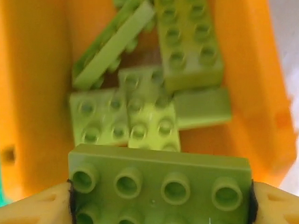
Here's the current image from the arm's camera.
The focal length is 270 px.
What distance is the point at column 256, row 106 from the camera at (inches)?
4.6

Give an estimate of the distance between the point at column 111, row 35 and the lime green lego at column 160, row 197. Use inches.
4.4

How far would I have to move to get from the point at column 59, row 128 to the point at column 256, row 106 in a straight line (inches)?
4.0

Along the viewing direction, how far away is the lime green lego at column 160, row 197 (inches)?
3.4

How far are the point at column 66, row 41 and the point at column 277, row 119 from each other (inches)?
5.5

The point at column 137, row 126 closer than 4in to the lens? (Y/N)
N

